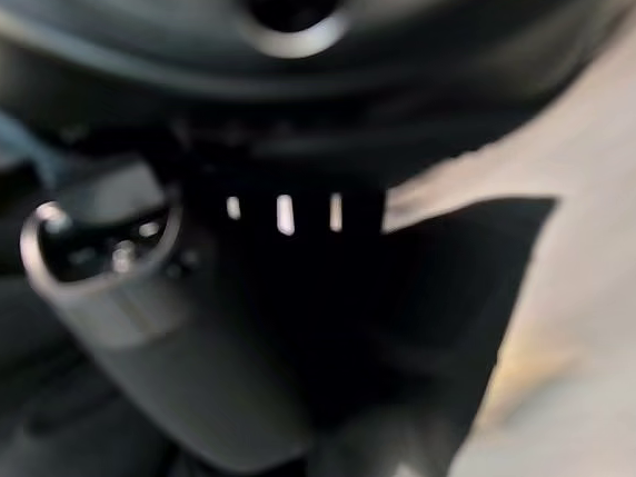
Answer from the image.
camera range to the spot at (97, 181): 0.049 m
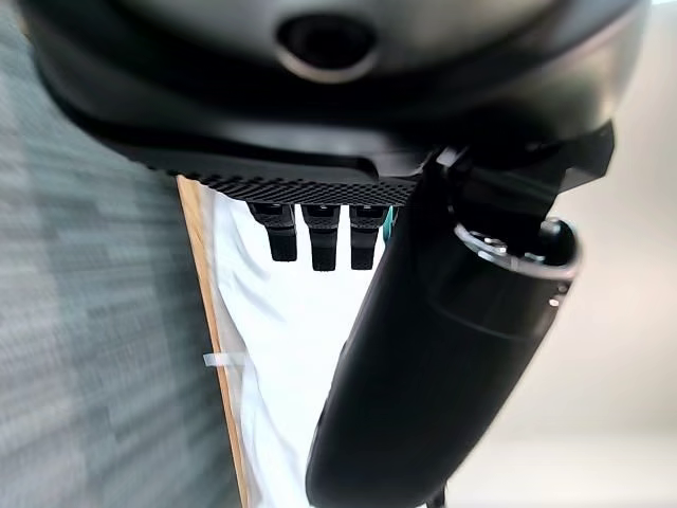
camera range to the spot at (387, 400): 0.064 m
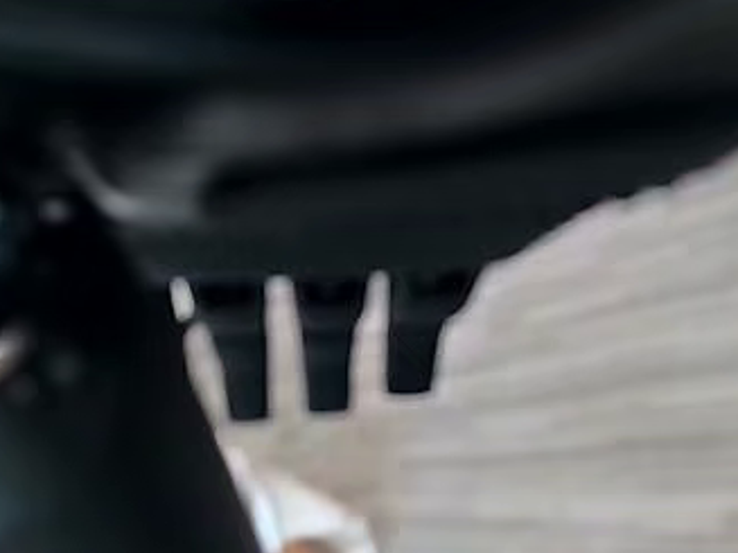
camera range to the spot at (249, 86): 0.053 m
